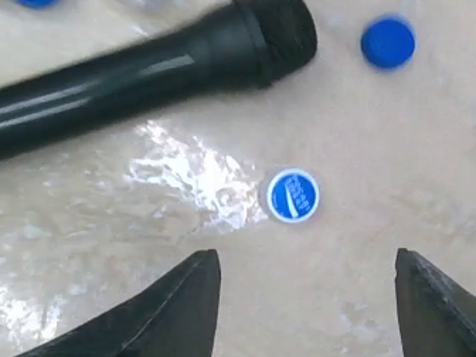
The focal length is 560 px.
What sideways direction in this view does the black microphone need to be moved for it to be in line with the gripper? right
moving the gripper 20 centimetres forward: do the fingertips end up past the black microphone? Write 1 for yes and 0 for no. 1
